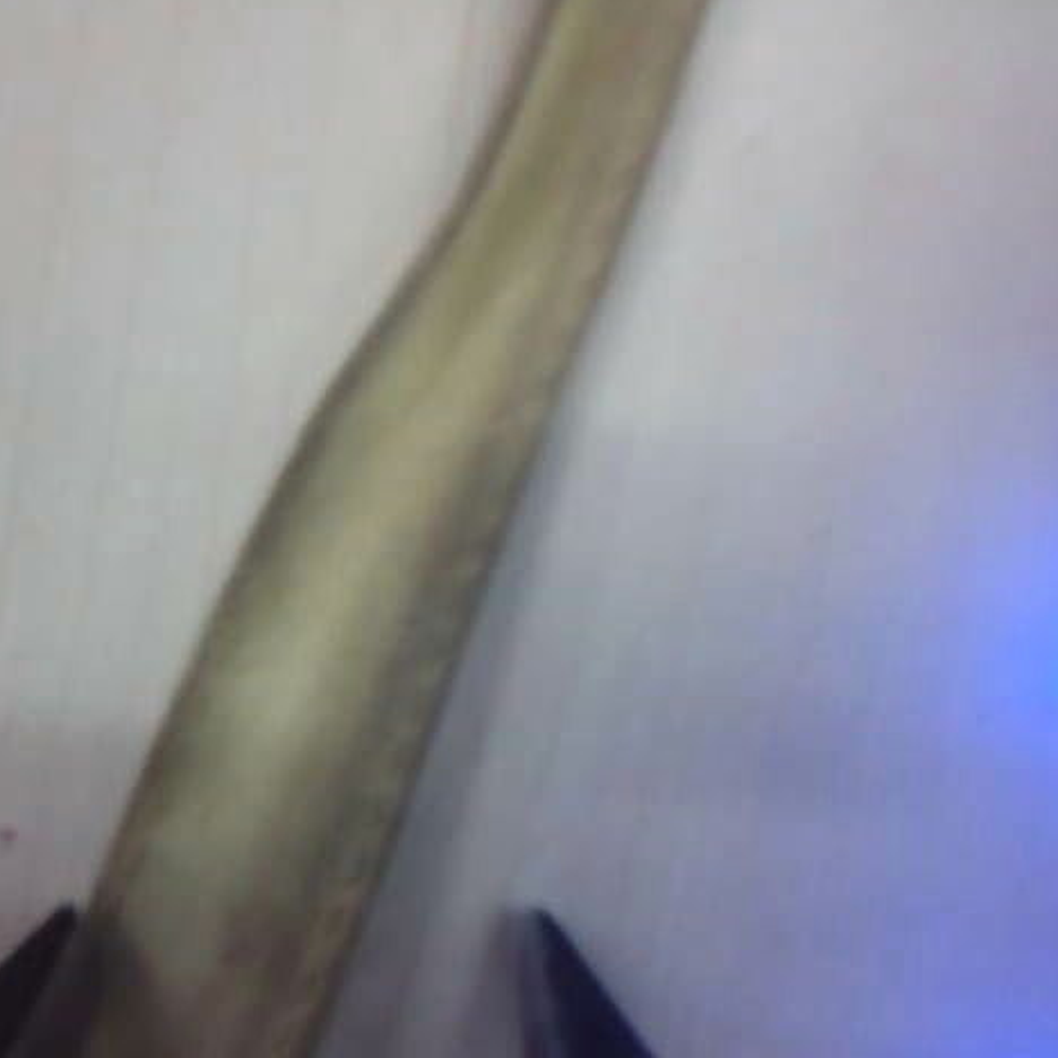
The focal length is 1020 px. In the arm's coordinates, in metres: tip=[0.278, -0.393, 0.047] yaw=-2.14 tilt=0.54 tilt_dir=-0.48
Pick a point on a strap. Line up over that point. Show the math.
Strap: at (403, 493)
Going straight down, the gripper lands at: (300, 923)
Error right in the image ≈ 0.009 m
Error up in the image ≈ 0.040 m
Image right, in the arm's axes = (cos(yaw), sin(yaw)) = (cos(-2.14), sin(-2.14)) = (-0.539, -0.842)
Image up, in the arm's axes = (-sin(yaw), cos(yaw)) = (0.842, -0.539)
Move = error right × image right + error up × image up = 0.009 × (-0.539, -0.842) + 0.040 × (0.842, -0.539) = (0.029, -0.029) m
Target = tip + move = (0.278, -0.393) + (0.029, -0.029) = (0.307, -0.422) m
Distance to move = √(0.029² + (-0.029)²) = 0.041 m
Already lined up (within 0.02 m)? 0.041 ≥ 0.02, so no
